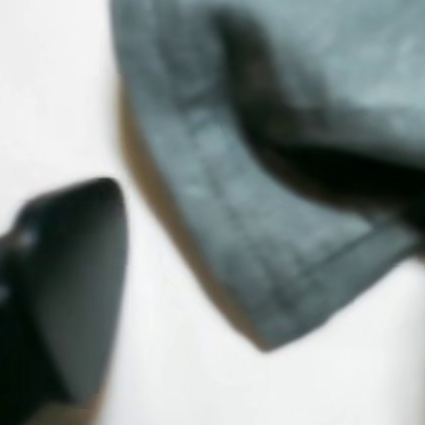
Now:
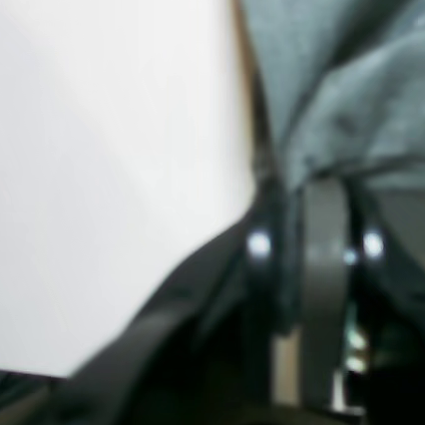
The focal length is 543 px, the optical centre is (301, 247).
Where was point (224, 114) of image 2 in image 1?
[73, 72]
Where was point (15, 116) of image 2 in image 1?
out of view
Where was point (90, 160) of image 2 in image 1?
out of view
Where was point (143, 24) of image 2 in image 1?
out of view
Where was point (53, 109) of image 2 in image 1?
out of view
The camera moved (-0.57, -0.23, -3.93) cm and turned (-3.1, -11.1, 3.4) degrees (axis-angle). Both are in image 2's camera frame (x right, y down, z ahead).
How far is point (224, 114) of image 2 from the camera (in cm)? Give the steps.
Same point in image 1: (73, 72)
Lens distortion: small
Without the rotation = (73, 72) rotated by (3.1, 11.1, -3.4) degrees = (176, 61)
Shift in y = 61 - 114 = -53 px
Pixels from centre = 61 - 247 = -186 px
Depth = (focal length × move down - pixels from centre × move ahead) / shift = (543 × (-0.23) - (-186) × (-3.93)) / (-53) = (-124.89 - 730.98) / (-53) = -855.87 / (-53) = 16.1 cm
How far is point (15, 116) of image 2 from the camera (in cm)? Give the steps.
Same point in image 1: out of view, so can't triangulate
Depth ≈ 17.5 cm
